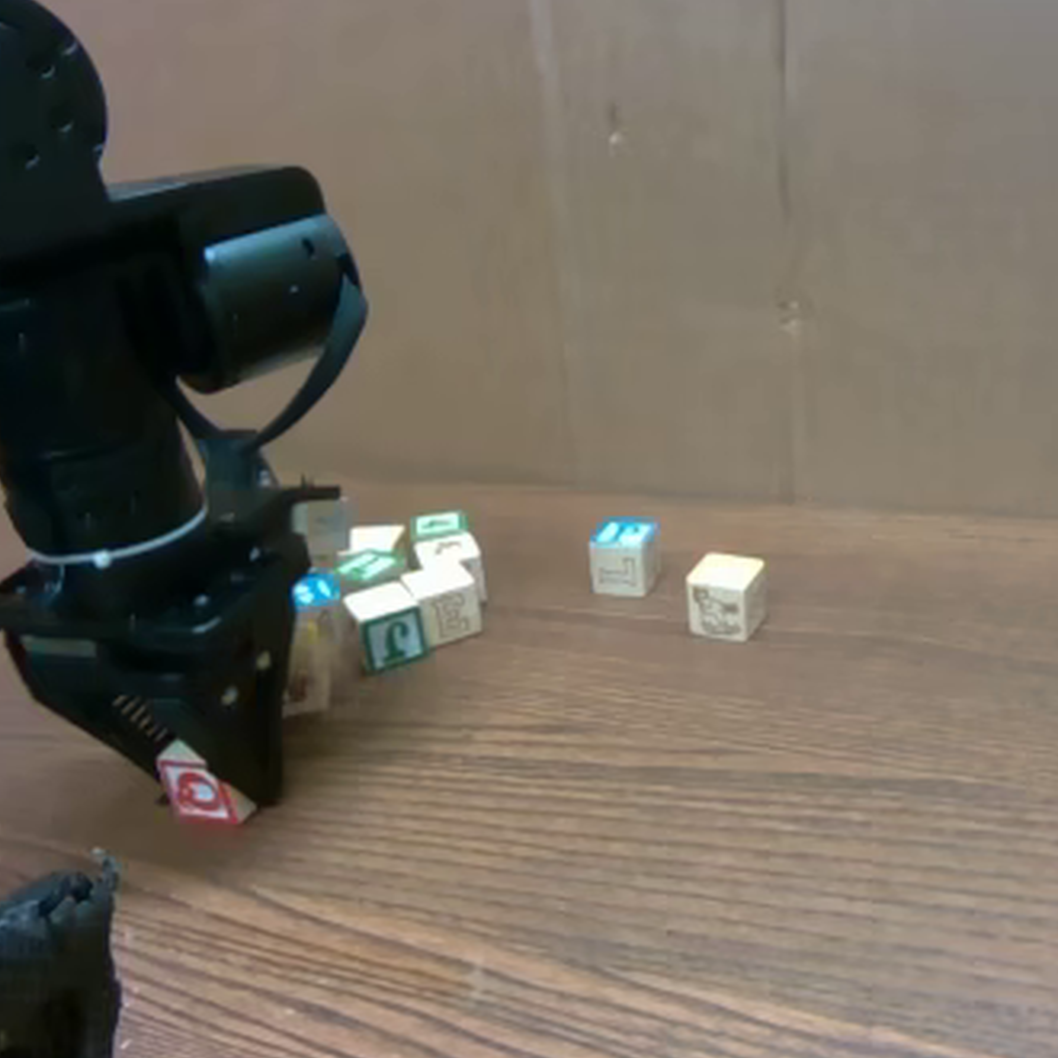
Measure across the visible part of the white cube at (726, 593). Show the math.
Real span ≈ 4.0 cm
Endpoints: (726, 556), (726, 639)
Span in pixels = 639 - 556 = 83 px
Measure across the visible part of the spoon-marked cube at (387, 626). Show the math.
Real span ≈ 3.9 cm
Endpoints: (376, 589), (400, 665)
Span in pixels = sqrt((400 - 376)^2 + (665 - 589)^2) = 80 px
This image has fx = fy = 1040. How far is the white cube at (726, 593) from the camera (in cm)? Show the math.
Depth = focal length * real span / span in pixels = 1040 * 4.0 / 83 = 50.1 cm
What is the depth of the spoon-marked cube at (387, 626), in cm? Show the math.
Depth = focal length * real span / span in pixels = 1040 * 3.9 / 80 = 50.7 cm
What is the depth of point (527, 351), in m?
0.675
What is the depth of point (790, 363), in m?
0.615
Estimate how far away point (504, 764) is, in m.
0.427
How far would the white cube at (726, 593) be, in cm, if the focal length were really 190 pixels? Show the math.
Depth = focal length * real span / span in pixels = 190 * 4.0 / 83 = 9.2 cm
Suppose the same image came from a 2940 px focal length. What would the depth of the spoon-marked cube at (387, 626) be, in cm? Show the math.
Depth = focal length * real span / span in pixels = 2940 * 3.9 / 80 = 143.3 cm
